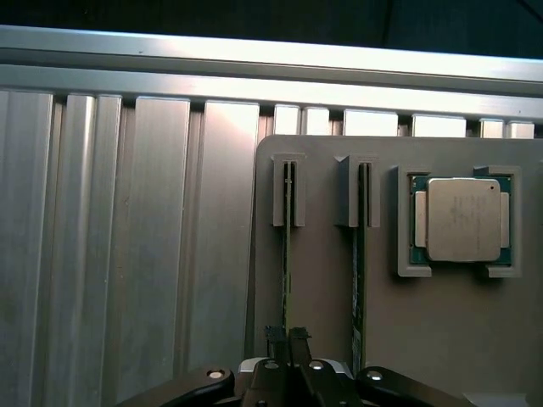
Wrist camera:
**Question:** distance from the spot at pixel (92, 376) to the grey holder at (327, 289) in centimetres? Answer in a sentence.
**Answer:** The actual distance between the spot at pixel (92, 376) and the grey holder at (327, 289) is close to 14.1 cm.

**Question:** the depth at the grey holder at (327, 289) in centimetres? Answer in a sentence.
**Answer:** From the lens, the grey holder at (327, 289) is about 18.1 cm away.

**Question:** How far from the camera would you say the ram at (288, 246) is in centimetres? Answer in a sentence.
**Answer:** Seen from the camera, the ram at (288, 246) lies at a depth of 15.8 cm.

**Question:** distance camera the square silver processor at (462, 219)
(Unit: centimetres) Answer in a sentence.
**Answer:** The image puts the square silver processor at (462, 219) at a depth of 16.8 cm.

